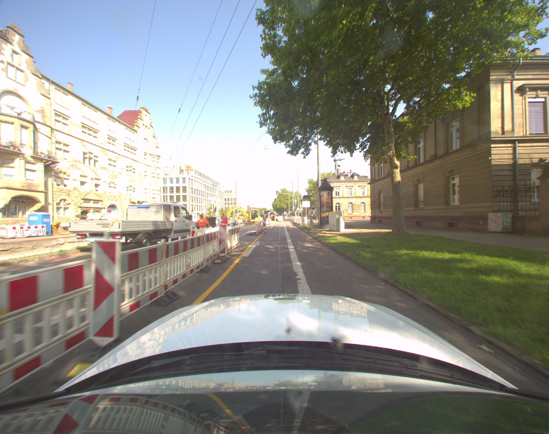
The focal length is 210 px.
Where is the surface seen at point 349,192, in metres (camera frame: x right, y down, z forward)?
(19.21, -6.22, 55.16)

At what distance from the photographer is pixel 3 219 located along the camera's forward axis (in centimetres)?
2051

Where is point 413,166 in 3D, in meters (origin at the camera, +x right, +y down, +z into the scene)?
(12.16, -4.34, 18.47)

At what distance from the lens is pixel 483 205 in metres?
12.5

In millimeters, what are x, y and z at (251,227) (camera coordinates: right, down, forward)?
(-3626, 1537, 28092)

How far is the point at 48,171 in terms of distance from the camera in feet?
80.0

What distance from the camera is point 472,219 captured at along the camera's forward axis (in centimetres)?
1316

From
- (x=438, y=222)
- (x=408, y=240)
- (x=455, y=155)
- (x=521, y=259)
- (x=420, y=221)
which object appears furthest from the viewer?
(x=420, y=221)

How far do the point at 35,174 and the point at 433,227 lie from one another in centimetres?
3996

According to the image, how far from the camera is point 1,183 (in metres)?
20.2

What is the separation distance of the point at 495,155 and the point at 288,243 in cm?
1303

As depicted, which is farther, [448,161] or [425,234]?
[448,161]

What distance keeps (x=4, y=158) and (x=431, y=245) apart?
1418 inches

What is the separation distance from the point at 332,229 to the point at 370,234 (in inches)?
203

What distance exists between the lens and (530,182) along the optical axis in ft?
38.8

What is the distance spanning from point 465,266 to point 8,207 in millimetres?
36150

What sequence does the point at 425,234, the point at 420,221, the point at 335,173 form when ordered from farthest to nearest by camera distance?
the point at 335,173, the point at 420,221, the point at 425,234

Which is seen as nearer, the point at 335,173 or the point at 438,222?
the point at 438,222

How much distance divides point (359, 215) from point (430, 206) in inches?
1536

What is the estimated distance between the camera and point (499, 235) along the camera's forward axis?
1029cm

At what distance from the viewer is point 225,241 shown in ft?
23.5

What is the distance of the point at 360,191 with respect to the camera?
180 feet

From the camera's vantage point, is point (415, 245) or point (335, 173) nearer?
point (415, 245)
